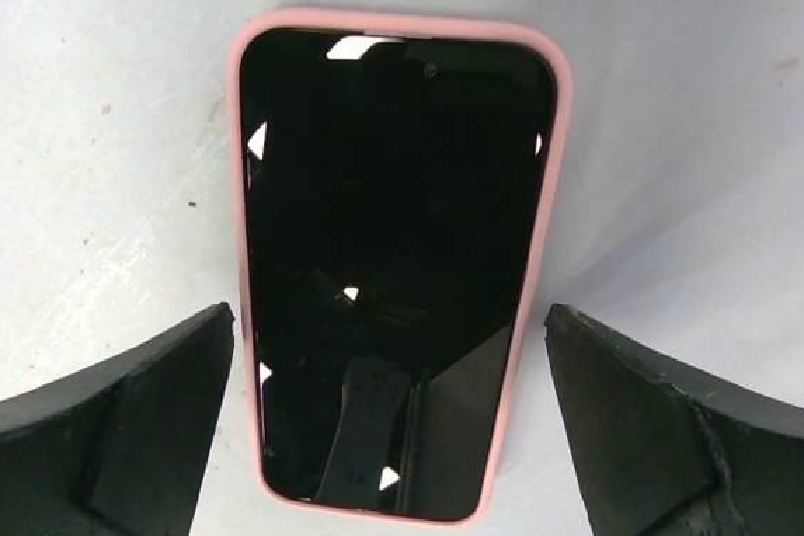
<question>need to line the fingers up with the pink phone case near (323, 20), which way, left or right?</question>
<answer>The answer is left.</answer>
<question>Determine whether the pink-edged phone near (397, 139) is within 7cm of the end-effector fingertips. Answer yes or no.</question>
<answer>yes</answer>
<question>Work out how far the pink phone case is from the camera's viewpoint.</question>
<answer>That's 12.1cm.</answer>
